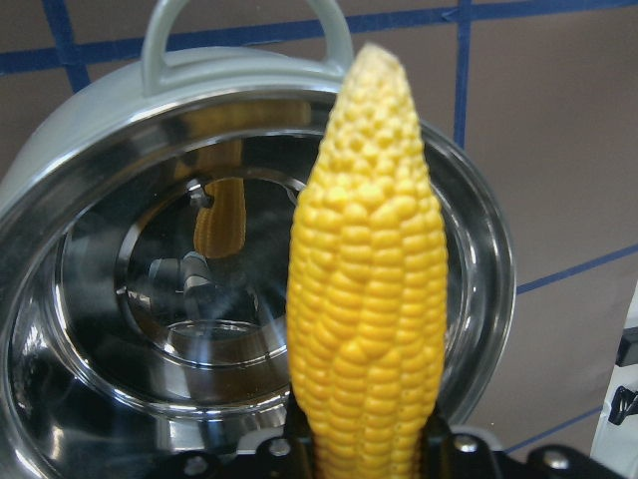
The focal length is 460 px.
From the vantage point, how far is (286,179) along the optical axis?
0.252 meters

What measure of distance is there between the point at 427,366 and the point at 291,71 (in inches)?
4.05

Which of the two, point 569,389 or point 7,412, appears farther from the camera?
point 569,389

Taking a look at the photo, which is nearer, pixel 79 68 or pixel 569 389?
pixel 79 68

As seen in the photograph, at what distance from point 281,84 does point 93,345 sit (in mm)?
189

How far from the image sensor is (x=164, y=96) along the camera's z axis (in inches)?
5.52

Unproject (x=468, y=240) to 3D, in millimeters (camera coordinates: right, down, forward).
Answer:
(67, 1, 215)

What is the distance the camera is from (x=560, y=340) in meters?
0.489

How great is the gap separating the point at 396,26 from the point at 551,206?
0.218m

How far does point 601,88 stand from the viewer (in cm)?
36.8

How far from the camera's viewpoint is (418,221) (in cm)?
10.2

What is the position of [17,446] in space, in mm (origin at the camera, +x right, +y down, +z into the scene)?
(-120, 81, 179)

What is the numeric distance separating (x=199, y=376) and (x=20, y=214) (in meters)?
0.178

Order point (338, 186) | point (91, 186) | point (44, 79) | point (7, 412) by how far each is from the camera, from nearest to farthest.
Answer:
point (338, 186)
point (91, 186)
point (7, 412)
point (44, 79)

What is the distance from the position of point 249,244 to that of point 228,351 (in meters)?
0.072

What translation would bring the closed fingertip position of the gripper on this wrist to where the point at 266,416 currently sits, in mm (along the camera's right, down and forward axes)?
(-48, 54, 130)

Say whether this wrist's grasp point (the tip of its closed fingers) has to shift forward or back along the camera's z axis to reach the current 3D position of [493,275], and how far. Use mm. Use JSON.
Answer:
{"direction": "forward", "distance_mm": 64}

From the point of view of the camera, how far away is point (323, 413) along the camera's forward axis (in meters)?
0.118

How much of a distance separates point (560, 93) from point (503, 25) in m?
0.080

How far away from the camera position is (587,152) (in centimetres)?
39.1

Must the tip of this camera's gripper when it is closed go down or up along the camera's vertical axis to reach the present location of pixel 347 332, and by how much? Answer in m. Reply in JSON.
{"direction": "up", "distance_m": 0.037}

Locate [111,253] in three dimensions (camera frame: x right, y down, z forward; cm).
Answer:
(-11.3, 0.8, 24.5)

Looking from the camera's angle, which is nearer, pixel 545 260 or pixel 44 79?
pixel 44 79

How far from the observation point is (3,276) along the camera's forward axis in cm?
14.7

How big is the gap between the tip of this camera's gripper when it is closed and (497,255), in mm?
104

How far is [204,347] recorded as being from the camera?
0.289 m

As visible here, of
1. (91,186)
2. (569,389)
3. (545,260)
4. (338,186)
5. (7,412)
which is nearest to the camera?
(338,186)
